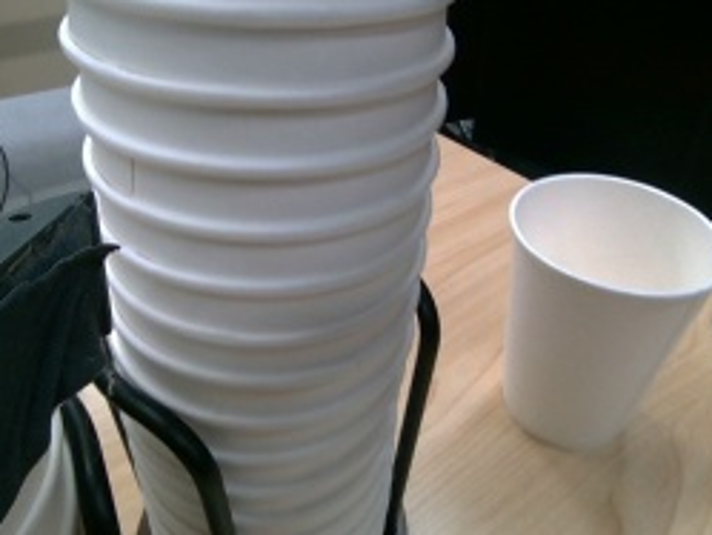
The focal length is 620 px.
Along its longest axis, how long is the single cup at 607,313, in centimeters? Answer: I'd put the single cup at 607,313 at 12.4 centimeters.
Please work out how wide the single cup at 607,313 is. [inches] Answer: Something like 2.8 inches.
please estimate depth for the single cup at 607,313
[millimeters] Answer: Looks like 235 millimeters.
